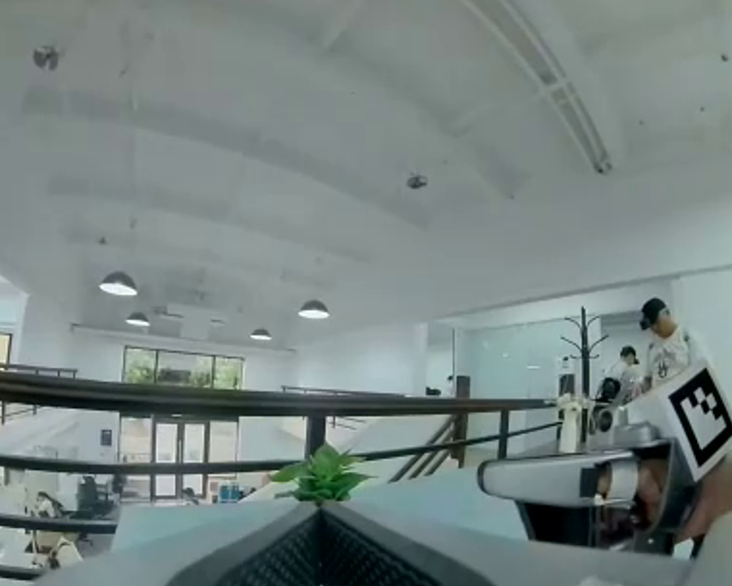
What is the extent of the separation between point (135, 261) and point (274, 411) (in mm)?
5603

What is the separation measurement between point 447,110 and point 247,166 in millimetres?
2353

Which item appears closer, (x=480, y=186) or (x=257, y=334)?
(x=480, y=186)

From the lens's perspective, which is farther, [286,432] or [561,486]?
[286,432]

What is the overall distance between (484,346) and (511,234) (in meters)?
2.493

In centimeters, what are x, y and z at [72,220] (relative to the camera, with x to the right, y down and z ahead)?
(-457.3, -148.1, 337.5)

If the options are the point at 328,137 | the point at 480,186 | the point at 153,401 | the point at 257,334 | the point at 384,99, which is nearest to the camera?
the point at 153,401

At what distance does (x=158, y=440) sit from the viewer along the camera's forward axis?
5.556 meters

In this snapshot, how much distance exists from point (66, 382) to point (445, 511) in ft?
3.440

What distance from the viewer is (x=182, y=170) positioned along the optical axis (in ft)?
10.897

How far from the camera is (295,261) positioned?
18.280 feet

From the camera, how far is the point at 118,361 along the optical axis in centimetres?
467.3

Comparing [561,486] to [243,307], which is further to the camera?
[243,307]

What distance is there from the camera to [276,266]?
5.707 metres

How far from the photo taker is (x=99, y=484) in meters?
3.910

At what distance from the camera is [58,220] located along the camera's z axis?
3.257 m

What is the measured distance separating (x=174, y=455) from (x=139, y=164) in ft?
21.982

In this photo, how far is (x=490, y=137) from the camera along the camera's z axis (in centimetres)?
312.4

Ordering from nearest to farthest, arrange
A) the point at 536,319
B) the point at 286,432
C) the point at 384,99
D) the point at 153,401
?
the point at 153,401
the point at 384,99
the point at 536,319
the point at 286,432

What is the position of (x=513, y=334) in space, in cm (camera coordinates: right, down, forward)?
(274.1, 67.3, 525.3)

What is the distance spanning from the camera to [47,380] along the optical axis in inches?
17.19

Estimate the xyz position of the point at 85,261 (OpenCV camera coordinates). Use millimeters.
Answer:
(-5470, -971, 4346)

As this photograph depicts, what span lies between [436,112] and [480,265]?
212.6cm
